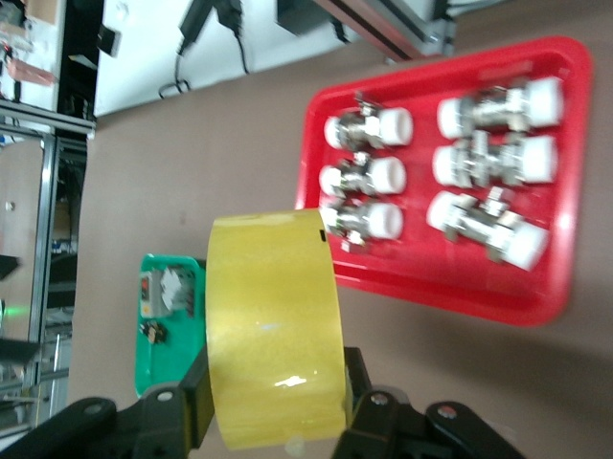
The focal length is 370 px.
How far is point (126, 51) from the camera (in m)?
1.106
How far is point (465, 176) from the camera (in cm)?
36.0
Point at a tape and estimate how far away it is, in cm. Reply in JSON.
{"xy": [273, 334], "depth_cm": 12.6}
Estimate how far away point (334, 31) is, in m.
0.541
